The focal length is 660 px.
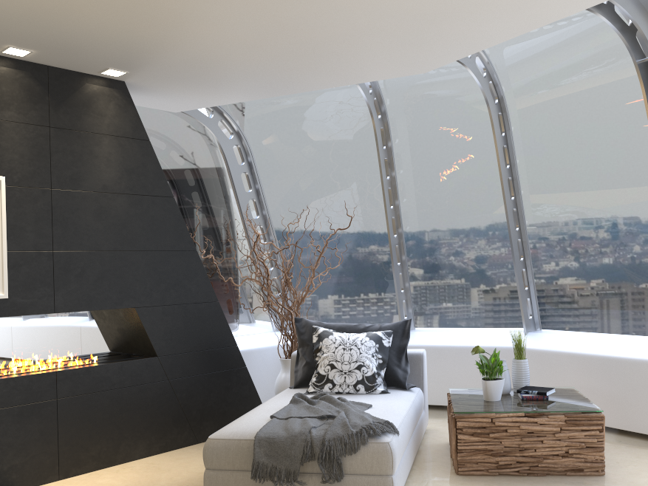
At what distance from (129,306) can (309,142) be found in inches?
106

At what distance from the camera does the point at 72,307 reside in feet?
15.5

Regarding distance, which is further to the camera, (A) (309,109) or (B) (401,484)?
(A) (309,109)

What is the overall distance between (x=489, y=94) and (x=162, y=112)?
3.09 metres

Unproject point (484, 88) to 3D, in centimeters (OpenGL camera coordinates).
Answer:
(138, 133, -562)

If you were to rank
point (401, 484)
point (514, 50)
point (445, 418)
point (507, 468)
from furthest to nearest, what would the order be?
point (445, 418)
point (514, 50)
point (507, 468)
point (401, 484)

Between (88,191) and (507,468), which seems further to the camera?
(88,191)

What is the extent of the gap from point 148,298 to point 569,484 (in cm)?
330

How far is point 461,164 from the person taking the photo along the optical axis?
247 inches

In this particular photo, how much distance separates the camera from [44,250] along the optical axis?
459 centimetres

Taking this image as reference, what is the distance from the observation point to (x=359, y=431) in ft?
12.3

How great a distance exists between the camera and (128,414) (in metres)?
4.97

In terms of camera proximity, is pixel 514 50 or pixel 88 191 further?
pixel 514 50

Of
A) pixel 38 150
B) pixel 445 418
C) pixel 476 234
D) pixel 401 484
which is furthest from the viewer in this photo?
pixel 476 234

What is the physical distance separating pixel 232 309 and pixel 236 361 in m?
1.23

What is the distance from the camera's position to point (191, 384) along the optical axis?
5391 millimetres

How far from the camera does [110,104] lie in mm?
5014

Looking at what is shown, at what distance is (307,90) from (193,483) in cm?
318

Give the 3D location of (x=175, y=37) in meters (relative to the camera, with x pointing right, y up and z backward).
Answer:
(-0.94, 1.30, -4.21)

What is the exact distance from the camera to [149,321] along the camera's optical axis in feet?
16.9

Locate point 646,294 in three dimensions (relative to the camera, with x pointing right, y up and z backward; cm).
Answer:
(267, -42, -534)

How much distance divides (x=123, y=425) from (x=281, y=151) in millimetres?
3280

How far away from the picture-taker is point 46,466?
451cm
